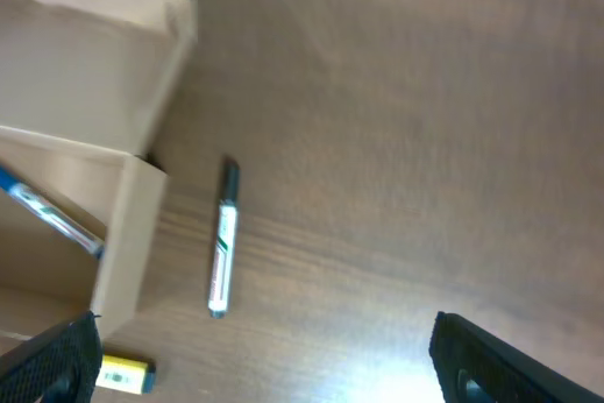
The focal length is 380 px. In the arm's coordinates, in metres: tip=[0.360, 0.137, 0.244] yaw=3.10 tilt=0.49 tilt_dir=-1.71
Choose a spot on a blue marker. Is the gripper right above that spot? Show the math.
Blue marker: at (5, 179)
Going straight down, the gripper lands at: (255, 245)
Offset right in the picture ≈ -0.225 m
Offset up in the picture ≈ 0.059 m
Picture right, in the arm's axes = (cos(yaw), sin(yaw)) = (cos(3.10), sin(3.10)) = (-0.999, 0.042)
Picture up, in the arm's axes = (-sin(yaw), cos(yaw)) = (-0.042, -0.999)
Move = offset right * picture right + offset up * picture up = -0.225 * (-0.999, 0.042) + 0.059 * (-0.042, -0.999) = (0.222, -0.068) m
Target = tip + move = (0.360, 0.137) + (0.222, -0.068) = (0.582, 0.069) m
Length of the move = sqrt(0.222^2 + (-0.068)^2) = 0.232 m
Lined up (within 0.02 m)? 0.232 >= 0.02, so no
